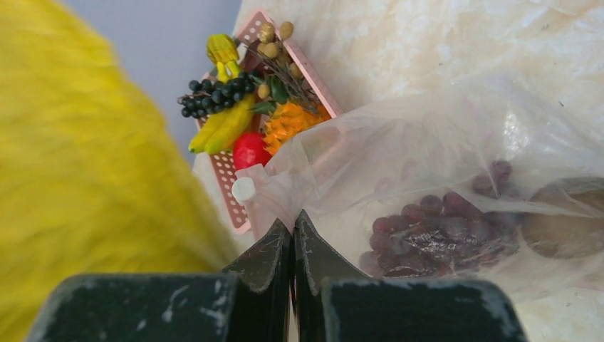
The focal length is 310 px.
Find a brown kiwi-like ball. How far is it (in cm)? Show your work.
Location: (563, 236)
Edge pixels: (562, 179), (562, 258)
Span in pixels = 258 - 179 = 79 px
True span ~ 7.3 cm
Depth = focal length * true span / span in pixels = 310 * 7.3 / 79 = 28.6 cm
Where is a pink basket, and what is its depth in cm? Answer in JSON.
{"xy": [248, 33], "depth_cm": 49.0}
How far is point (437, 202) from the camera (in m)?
0.32
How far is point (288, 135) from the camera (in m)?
0.37
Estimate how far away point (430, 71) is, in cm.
37.6
